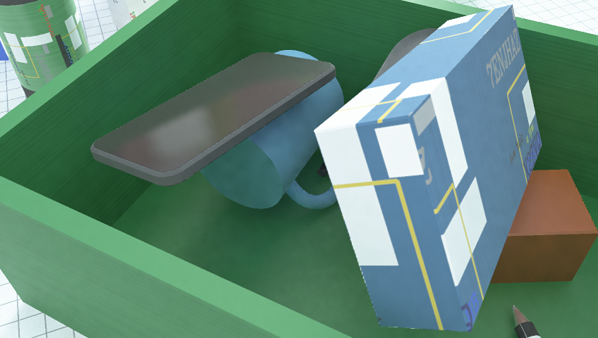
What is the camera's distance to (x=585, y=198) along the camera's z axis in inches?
16.04

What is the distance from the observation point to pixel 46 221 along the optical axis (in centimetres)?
25.1

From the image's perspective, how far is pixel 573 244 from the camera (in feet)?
1.087

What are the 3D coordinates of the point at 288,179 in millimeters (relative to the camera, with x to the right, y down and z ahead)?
(-6, 7, 361)

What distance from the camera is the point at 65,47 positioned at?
1.413 feet

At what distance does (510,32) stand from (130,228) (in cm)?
27.3

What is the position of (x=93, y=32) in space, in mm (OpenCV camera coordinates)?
(-209, -139, 581)

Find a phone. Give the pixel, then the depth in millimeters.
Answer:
(211,117), 316 millimeters

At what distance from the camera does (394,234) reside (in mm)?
209

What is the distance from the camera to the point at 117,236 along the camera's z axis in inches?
9.63

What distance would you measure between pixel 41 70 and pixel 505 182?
1.126ft

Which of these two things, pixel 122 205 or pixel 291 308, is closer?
pixel 291 308

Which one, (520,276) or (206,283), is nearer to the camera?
(206,283)

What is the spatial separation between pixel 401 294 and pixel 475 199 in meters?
0.050

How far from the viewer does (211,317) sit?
0.230 m

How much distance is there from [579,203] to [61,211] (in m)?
0.284

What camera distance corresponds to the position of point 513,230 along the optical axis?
32.5cm

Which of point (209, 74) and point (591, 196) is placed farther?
point (209, 74)
